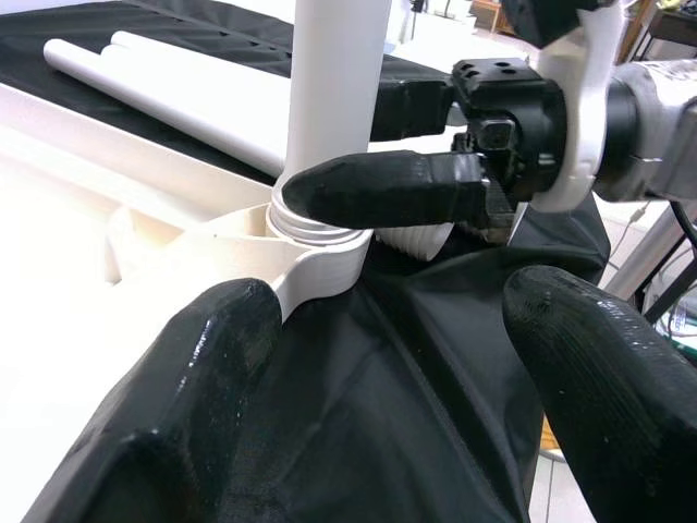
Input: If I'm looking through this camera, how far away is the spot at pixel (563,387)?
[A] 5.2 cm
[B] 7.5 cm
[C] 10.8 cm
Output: B
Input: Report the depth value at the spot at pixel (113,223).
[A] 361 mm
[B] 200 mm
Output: B
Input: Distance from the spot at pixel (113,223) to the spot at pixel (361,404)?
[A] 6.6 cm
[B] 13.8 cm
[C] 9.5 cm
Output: B
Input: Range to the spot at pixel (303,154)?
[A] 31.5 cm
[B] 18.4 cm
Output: B
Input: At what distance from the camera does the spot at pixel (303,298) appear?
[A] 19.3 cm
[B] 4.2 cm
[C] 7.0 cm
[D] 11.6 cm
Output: A
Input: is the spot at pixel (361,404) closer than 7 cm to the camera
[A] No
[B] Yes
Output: A
